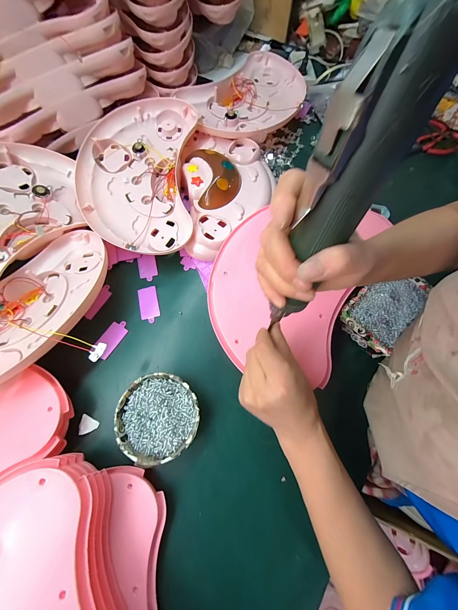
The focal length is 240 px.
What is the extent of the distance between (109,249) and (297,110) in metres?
0.517

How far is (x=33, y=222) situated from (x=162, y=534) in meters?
0.561

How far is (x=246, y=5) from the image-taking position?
651 millimetres

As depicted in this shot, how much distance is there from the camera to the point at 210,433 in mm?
365

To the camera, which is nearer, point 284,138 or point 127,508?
point 127,508

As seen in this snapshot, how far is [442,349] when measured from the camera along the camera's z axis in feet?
0.705

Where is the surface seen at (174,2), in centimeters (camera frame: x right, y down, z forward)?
(-10.7, -59.2, 47.1)

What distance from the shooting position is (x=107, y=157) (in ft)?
1.656

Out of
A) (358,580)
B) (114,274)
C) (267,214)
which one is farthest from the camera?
(114,274)

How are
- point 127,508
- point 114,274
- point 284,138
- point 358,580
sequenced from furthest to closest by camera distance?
point 284,138, point 114,274, point 127,508, point 358,580

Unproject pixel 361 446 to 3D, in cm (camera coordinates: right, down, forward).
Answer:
(20.7, 22.0, 37.5)

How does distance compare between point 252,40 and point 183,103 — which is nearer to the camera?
point 183,103

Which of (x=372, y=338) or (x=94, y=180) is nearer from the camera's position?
(x=372, y=338)

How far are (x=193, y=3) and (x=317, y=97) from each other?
361 mm

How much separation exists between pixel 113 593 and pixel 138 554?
0.122ft

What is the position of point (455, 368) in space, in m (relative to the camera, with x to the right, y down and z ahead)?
(0.186, 0.052, 0.198)

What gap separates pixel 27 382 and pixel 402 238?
0.523m

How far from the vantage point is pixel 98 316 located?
43.0cm

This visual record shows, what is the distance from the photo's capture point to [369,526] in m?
0.235

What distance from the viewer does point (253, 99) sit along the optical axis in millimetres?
597

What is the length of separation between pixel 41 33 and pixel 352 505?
0.816 metres

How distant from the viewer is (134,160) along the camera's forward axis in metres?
0.496

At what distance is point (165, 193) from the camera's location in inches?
19.50
